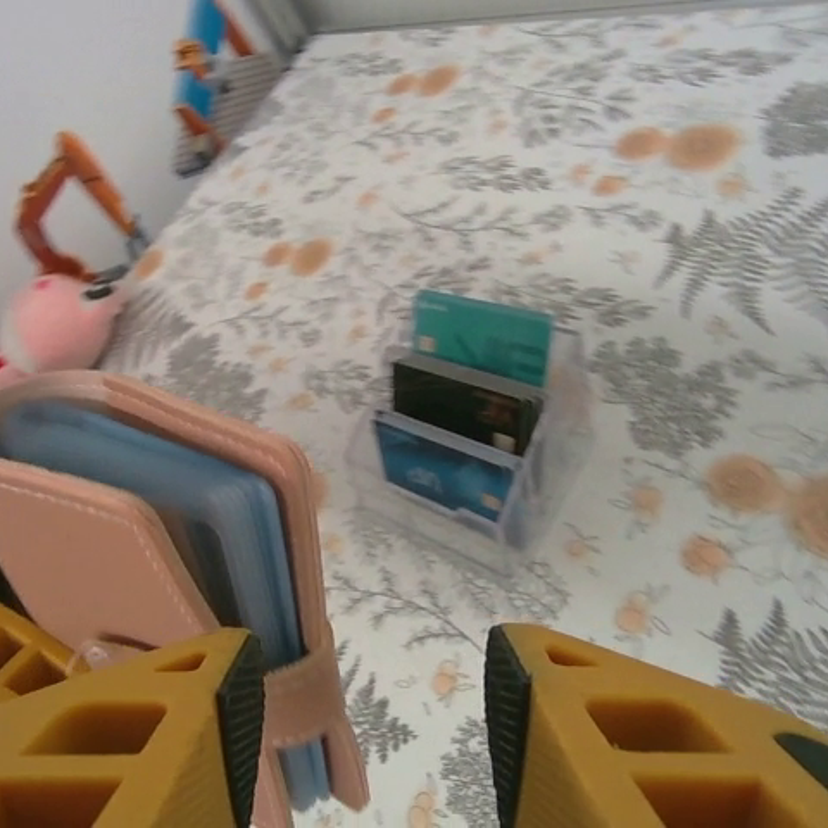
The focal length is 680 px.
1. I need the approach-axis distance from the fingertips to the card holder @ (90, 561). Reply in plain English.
The along-axis distance from the fingertips to the card holder @ (90, 561) works out to 2.8 cm.
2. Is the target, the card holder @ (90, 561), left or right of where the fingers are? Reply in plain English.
The card holder @ (90, 561) lies to the gripper's left.
